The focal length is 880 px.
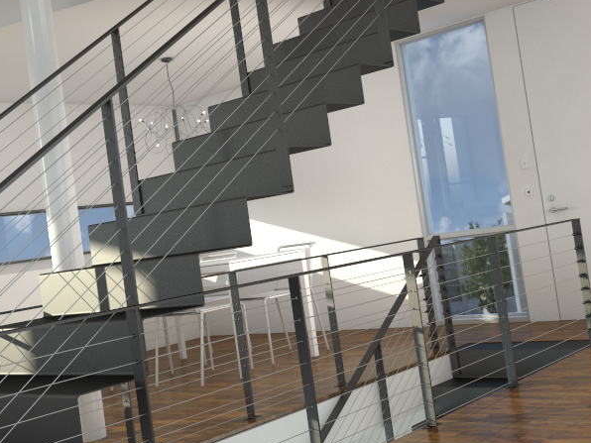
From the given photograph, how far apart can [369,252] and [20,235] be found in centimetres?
281

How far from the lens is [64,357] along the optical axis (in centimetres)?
291

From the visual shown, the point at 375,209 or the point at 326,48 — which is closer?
the point at 326,48

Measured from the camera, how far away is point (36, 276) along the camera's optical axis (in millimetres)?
5081

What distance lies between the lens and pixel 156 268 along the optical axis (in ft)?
9.69

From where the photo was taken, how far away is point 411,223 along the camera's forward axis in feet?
22.0

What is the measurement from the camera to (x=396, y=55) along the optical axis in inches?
263

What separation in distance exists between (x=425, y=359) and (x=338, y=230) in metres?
3.68

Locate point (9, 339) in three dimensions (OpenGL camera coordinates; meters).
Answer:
(-0.99, -0.41, -3.13)

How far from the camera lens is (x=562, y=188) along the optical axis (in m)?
5.84

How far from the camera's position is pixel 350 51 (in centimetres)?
387

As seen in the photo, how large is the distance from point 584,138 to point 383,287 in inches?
80.4

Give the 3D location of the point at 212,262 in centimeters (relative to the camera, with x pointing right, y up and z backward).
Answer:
(-56, -27, -600)

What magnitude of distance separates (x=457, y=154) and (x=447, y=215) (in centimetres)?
47

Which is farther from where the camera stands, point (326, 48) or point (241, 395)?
point (241, 395)

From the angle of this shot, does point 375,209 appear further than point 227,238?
Yes

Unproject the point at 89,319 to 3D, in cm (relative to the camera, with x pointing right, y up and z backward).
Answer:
(-67, -32, -292)

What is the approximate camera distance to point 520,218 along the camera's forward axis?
239 inches

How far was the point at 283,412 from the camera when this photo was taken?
4.31 meters

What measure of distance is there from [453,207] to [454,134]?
0.55m

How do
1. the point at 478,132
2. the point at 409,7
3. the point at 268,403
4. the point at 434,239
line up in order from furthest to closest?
the point at 478,132 → the point at 434,239 → the point at 268,403 → the point at 409,7

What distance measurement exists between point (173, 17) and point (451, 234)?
2643 millimetres

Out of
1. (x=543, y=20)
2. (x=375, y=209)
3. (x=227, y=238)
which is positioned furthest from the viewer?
(x=375, y=209)
